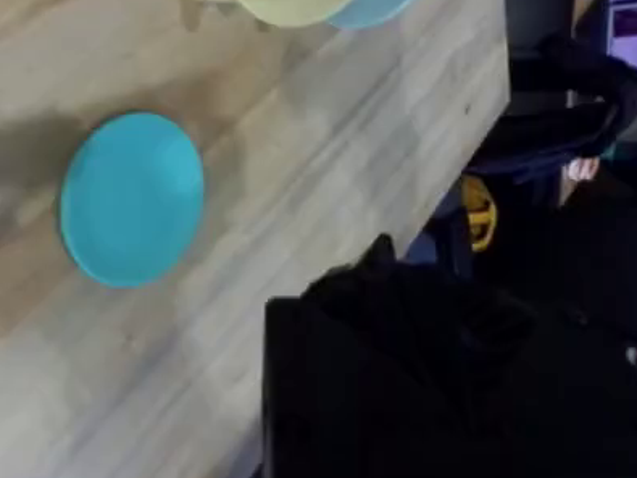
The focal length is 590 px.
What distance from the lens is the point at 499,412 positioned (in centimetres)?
13.6

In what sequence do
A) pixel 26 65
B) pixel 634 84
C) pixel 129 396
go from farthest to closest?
pixel 634 84 → pixel 129 396 → pixel 26 65

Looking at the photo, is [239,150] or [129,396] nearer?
[129,396]

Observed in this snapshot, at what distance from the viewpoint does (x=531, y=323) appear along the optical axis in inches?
6.39

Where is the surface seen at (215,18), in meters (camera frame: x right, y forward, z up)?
(-0.073, 0.407, 0.155)

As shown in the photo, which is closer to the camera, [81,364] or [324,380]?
[324,380]

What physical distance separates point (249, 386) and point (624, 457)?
44.3cm

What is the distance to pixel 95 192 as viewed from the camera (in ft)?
1.136

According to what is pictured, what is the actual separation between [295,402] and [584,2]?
203.5 cm

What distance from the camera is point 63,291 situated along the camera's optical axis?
0.347 metres

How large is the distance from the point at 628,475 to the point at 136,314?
1.121 feet

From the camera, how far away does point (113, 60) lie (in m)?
0.344

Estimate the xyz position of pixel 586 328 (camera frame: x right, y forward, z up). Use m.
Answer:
(0.069, 0.162, -0.023)

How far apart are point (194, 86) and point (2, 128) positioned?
14.2 centimetres

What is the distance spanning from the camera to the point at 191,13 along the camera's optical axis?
38.7 cm

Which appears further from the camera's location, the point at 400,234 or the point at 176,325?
the point at 400,234

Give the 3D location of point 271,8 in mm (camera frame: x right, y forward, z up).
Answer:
(-31, 376, 148)

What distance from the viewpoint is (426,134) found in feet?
2.385

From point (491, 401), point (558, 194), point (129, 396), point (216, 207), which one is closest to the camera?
point (491, 401)

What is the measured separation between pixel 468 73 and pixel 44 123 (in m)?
0.613

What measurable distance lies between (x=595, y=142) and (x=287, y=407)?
1.352 m

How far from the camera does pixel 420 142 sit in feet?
2.357

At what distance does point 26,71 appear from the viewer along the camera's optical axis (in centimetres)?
30.0
